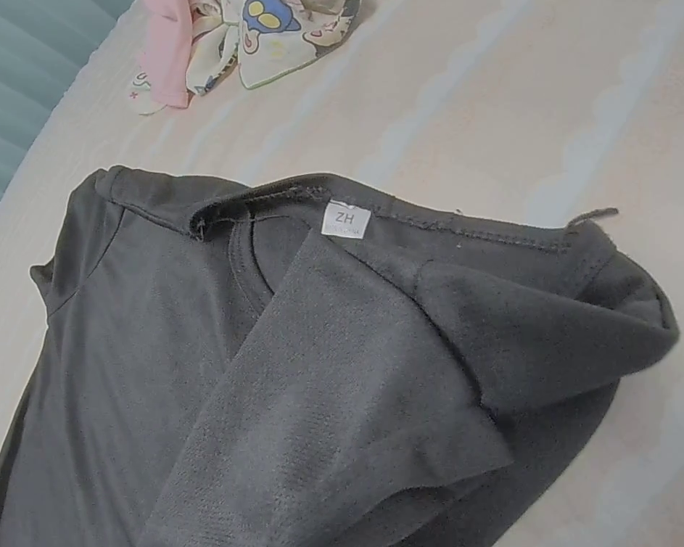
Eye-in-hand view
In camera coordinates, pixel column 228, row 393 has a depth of 13.2 cm.
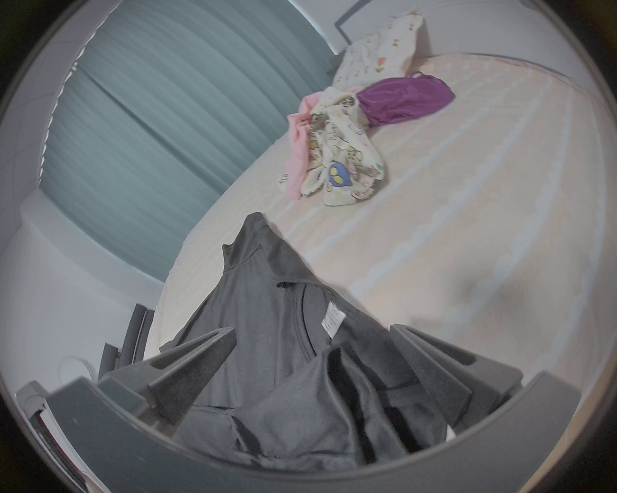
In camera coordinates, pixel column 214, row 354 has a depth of 6.5 cm.
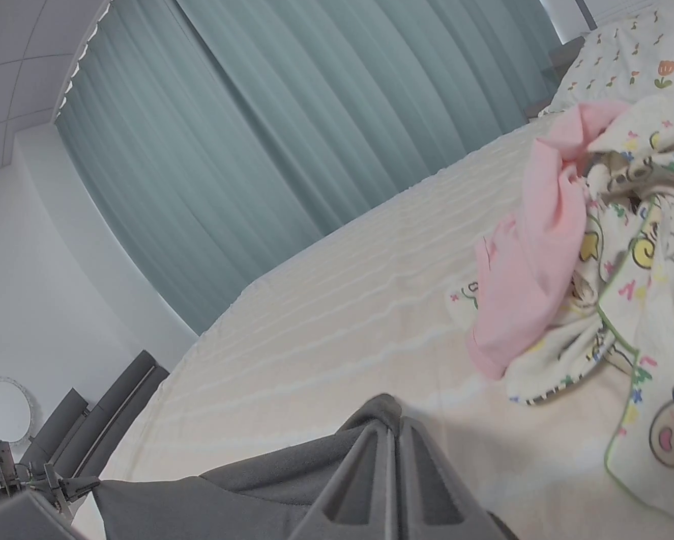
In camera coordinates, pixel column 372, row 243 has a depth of 64.5 cm.
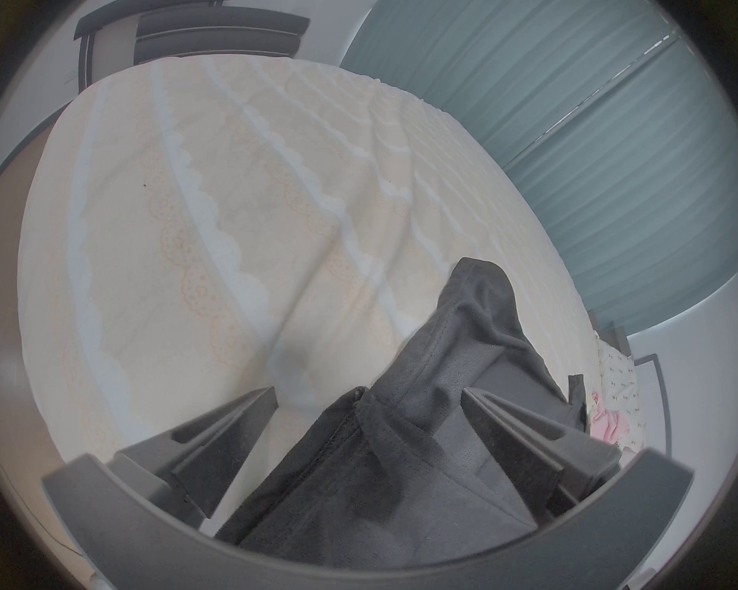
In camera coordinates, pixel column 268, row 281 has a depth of 9.6 cm.
